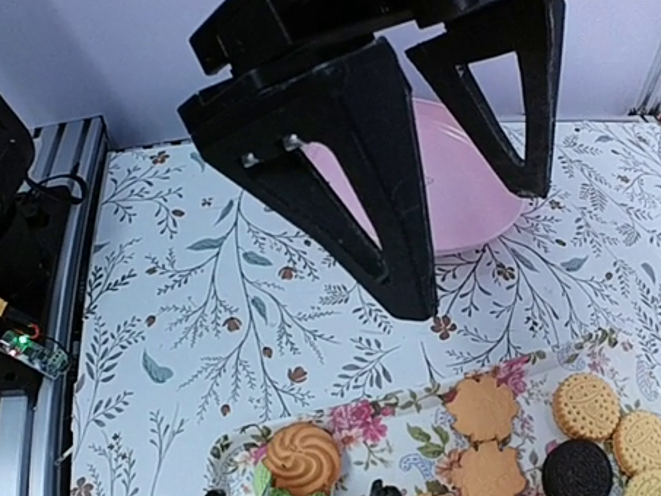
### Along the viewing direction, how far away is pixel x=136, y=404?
0.279 m

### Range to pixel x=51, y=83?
0.445 m

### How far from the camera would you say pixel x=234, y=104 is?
0.118 m

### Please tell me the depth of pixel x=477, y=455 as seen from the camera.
0.252 m

